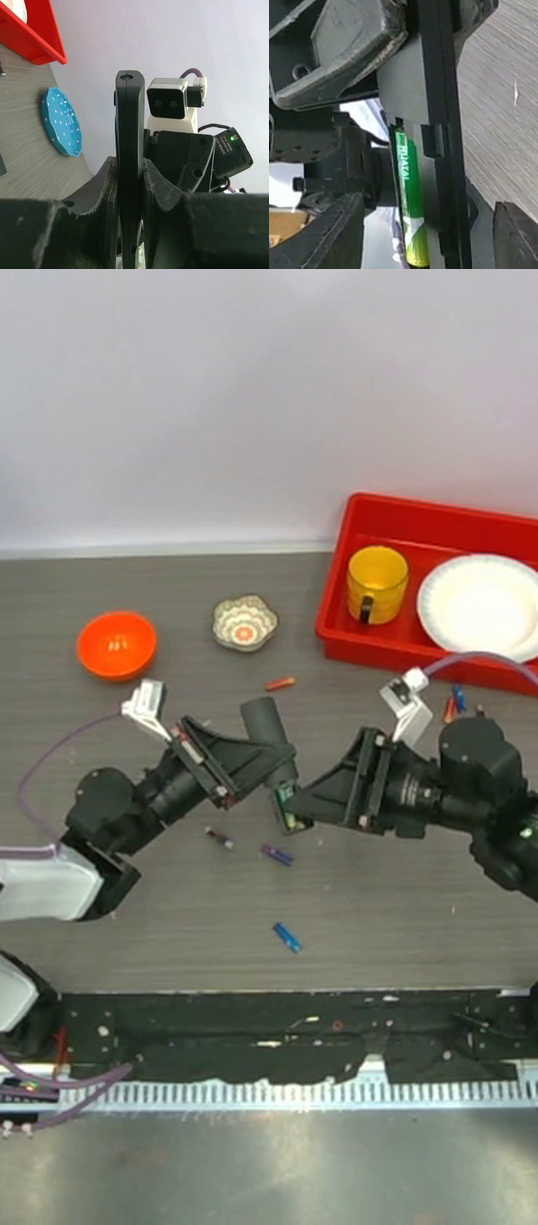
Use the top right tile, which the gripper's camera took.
In camera coordinates, the remote at (432, 29) has a depth of 11.7 centimeters.
The distance from the camera to point (356, 158) comes out to 47.1 centimeters.
Depth-wise, point (279, 105) exceeds the green battery at (412, 197) by 2.9 centimeters.
